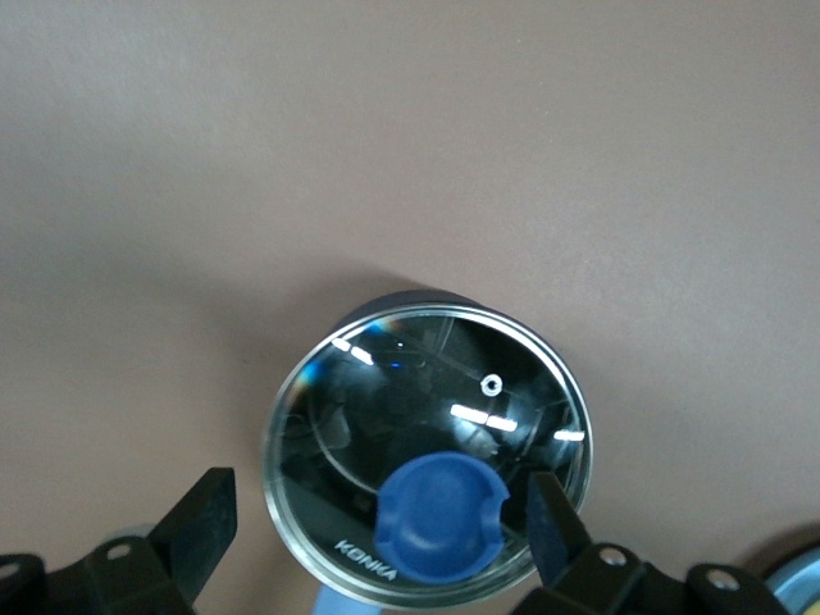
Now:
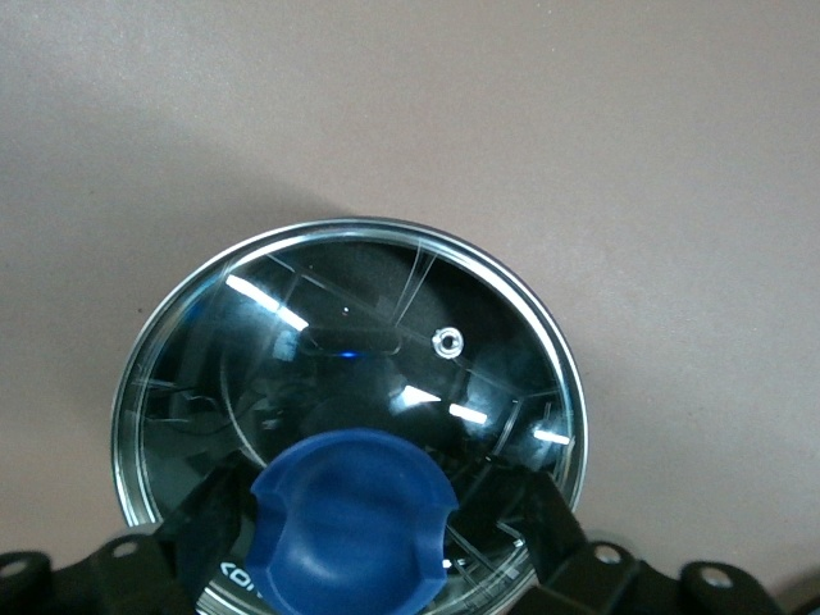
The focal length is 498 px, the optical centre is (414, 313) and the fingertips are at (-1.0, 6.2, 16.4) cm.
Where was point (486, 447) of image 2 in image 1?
[516, 450]
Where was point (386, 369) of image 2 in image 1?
[450, 405]
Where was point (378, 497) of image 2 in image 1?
[456, 494]
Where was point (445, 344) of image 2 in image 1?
[489, 386]
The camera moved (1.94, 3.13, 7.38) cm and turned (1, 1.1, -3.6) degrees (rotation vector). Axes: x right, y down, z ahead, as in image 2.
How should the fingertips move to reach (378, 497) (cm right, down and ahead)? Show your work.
Match in image 1: (456, 494)
Lens distortion: small
Without the rotation = (456, 494) rotated by (-1, -1.1, 3.6) degrees = (435, 506)
Shift in x = 435 - 378 = 57 px
Pixels from centre = 435 - 414 = 21 px
Depth = (focal length · move right - pixels from centre · move ahead) / shift = (498 · 1.94 - 21 · 7.38) / 57 = (966.12 - 154.98) / 57 = 811.14 / 57 = 14.2 cm
Right of the camera = (x - centre x) · depth / focal length = (378 - 414) · 14.2 / 498 = -1.0 cm
Down from the camera = (y - centre y) · depth / focal length = (497 - 313) · 14.2 / 498 = 5.2 cm
From the fingertips = (right, down, depth) - fingertips = (-1.0, 5.2, 14.2) - (-1.0, 6.2, 16.4) = (0.0, -1.0, -2.2) cm
Between the fingers? maybe
